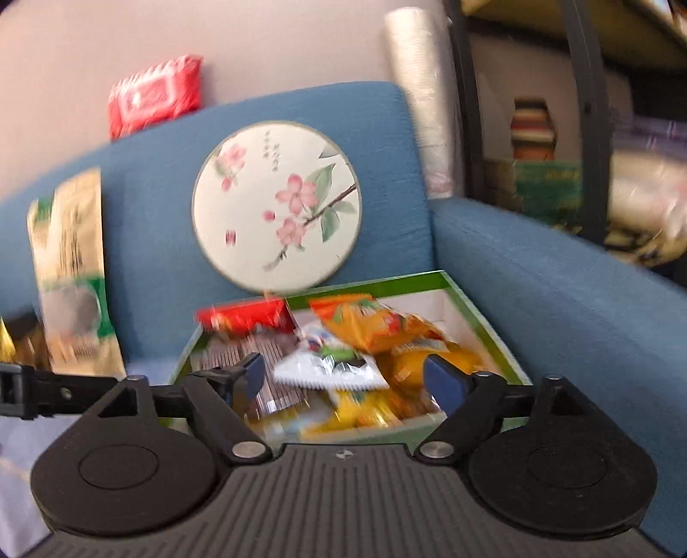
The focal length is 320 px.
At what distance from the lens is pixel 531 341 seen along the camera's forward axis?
8.31 inches

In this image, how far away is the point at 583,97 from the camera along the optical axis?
201mm

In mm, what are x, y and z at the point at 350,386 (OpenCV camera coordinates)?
(2, 73, 212)

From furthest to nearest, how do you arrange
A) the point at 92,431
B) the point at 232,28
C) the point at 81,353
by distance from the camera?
1. the point at 232,28
2. the point at 81,353
3. the point at 92,431

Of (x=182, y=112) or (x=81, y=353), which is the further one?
(x=182, y=112)

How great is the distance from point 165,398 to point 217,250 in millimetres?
312

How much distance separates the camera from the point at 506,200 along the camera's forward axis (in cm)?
41.6

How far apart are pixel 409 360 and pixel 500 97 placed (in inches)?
18.51

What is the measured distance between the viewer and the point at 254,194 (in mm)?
345

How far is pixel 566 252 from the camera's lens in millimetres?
218

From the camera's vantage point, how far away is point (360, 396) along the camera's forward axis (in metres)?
0.21

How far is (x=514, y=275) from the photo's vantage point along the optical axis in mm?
234

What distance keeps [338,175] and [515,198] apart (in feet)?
0.82

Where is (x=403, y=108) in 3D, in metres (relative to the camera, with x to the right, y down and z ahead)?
(0.077, -0.233, 0.385)

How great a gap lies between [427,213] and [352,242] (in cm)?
10.6

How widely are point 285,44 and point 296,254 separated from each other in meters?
0.34

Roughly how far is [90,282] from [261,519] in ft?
1.44

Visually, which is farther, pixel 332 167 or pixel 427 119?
pixel 427 119

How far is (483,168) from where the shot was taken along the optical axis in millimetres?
464

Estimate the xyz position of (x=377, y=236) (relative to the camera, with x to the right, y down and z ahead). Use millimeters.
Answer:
(36, -52, 379)

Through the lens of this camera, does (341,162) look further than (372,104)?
No

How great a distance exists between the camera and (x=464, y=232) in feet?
1.06

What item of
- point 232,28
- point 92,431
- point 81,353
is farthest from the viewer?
point 232,28
